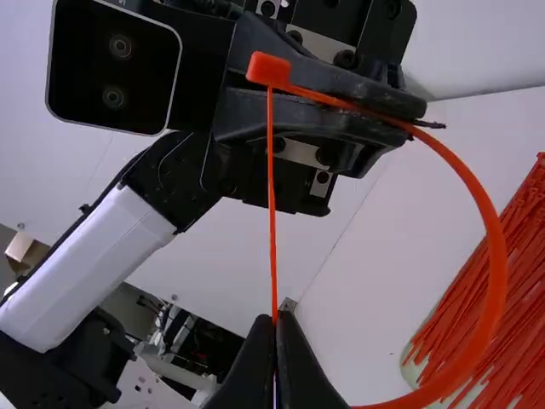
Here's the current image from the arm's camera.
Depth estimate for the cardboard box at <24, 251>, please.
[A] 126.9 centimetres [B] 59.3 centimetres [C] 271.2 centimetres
[C] 271.2 centimetres
